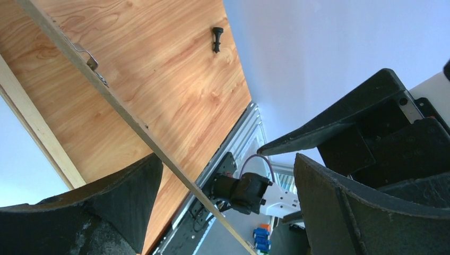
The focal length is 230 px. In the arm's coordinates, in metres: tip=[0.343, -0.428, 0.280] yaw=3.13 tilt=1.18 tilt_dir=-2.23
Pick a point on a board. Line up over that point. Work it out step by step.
Board: at (179, 83)
Going straight down, the gripper lands at: (57, 133)
Offset right in the picture: about 0.215 m
Offset up in the picture: about 0.090 m
Picture right, in the arm's axes = (cos(yaw), sin(yaw)) = (cos(3.13), sin(3.13)) = (-1.000, 0.012)
Picture up, in the arm's axes = (-sin(yaw), cos(yaw)) = (-0.012, -1.000)
Move = offset right * picture right + offset up * picture up = 0.215 * (-1.000, 0.012) + 0.090 * (-0.012, -1.000) = (-0.216, -0.087) m
Goal = tip + move = (0.343, -0.428) + (-0.216, -0.087) = (0.127, -0.515) m
Distance to move = sqrt((-0.216)^2 + (-0.087)^2) = 0.233 m
Lined up before moving (within 0.02 m)? 0.233 >= 0.02, so no
